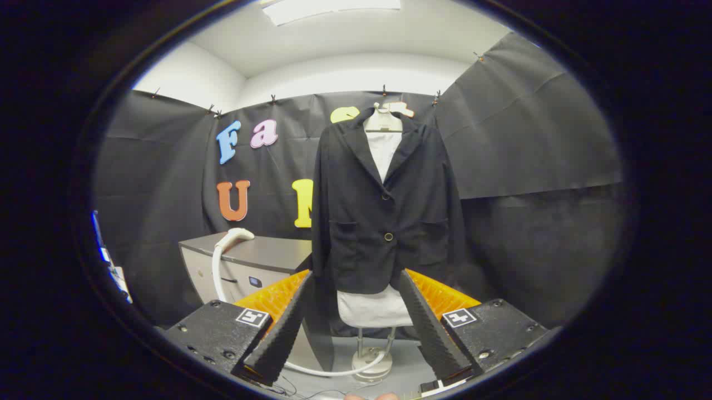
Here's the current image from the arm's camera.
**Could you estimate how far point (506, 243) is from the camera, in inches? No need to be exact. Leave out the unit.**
19

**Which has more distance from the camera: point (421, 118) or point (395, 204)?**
point (421, 118)

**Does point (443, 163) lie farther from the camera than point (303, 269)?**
yes

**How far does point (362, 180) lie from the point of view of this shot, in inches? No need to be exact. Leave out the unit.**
20

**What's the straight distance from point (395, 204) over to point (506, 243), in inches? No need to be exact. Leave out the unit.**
19

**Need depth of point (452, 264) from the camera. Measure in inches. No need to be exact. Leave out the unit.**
21

